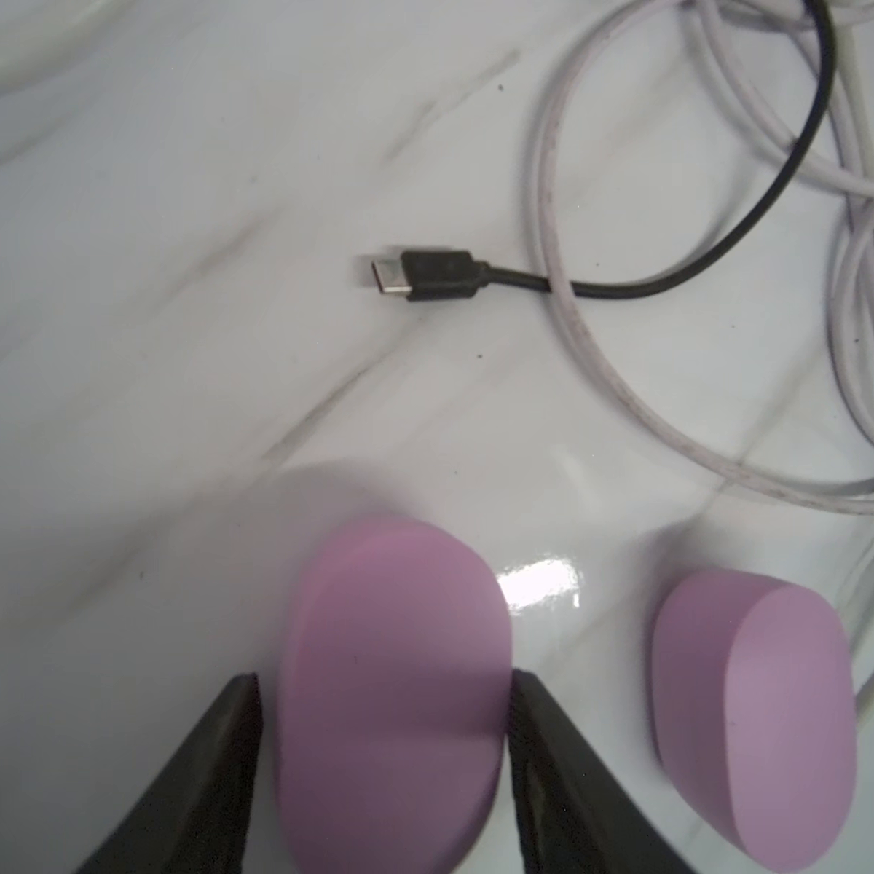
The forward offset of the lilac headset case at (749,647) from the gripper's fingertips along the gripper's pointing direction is 0.011 meters.
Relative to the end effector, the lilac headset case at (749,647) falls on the right.
